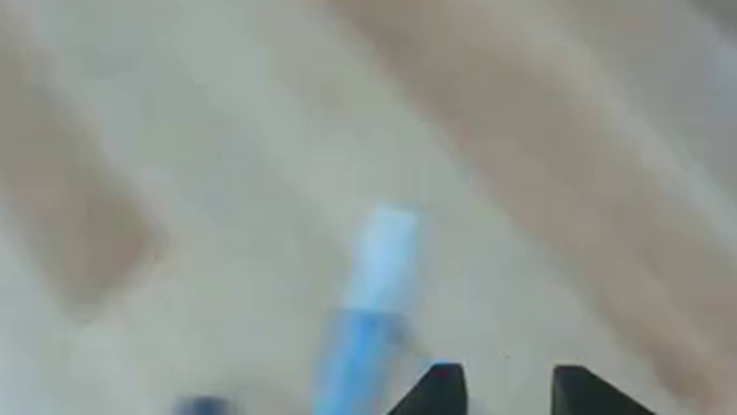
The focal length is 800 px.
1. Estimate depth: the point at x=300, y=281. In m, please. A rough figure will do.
0.24 m.
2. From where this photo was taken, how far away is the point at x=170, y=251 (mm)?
260 mm.
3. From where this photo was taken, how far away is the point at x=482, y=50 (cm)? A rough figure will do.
22 cm.
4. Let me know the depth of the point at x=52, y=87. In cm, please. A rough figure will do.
28 cm.
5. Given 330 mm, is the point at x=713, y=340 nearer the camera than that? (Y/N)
Y.
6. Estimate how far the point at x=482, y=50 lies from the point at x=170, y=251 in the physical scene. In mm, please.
117 mm.
